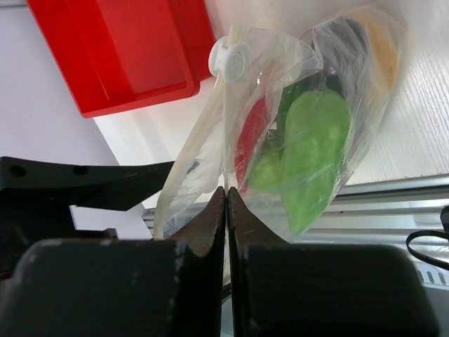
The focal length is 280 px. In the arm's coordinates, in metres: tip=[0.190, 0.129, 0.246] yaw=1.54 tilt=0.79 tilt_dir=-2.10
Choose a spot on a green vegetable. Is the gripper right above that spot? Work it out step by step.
Green vegetable: at (318, 116)
Where the gripper would land: (303, 146)
Offset right in the image: about 0.000 m
Offset up in the image: about 0.019 m
Image right, in the arm's axes = (cos(yaw), sin(yaw)) = (cos(1.54), sin(1.54)) = (0.031, 1.000)
Image up, in the arm's axes = (-sin(yaw), cos(yaw)) = (-1.000, 0.031)
Move = offset right * image right + offset up * image up = 0.000 * (0.031, 1.000) + 0.019 * (-1.000, 0.031) = (-0.019, 0.001) m
Target = tip + move = (0.190, 0.129) + (-0.019, 0.001) = (0.171, 0.130) m
Length of the move = sqrt((-0.019)^2 + 0.001^2) = 0.019 m
Lined up (within 0.02 m)? 0.019 < 0.02, so yes
